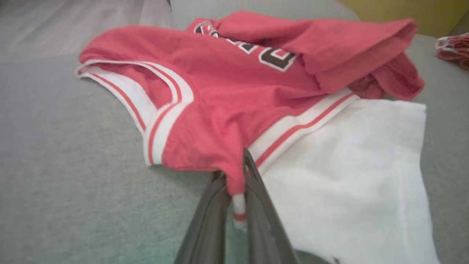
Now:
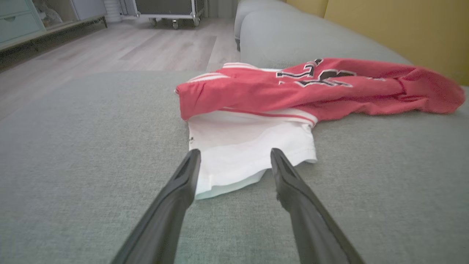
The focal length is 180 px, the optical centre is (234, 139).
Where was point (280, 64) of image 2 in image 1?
hidden
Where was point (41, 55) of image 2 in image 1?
out of view
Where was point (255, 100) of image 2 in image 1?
moved
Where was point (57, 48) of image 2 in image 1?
out of view
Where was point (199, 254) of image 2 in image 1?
out of view
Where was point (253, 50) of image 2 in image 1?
[178, 12]
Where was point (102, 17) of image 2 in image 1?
out of view
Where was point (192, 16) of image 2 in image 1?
out of view
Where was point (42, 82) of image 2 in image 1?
out of view
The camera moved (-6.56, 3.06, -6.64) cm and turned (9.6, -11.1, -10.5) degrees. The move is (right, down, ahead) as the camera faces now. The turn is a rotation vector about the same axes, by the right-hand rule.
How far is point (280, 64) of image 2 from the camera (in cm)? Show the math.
In image 1: hidden, so can't triangulate
Estimated depth ~ 53.1 cm
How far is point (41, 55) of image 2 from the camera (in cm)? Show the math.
In image 1: out of view, so can't triangulate
Estimated depth ~ 145.2 cm
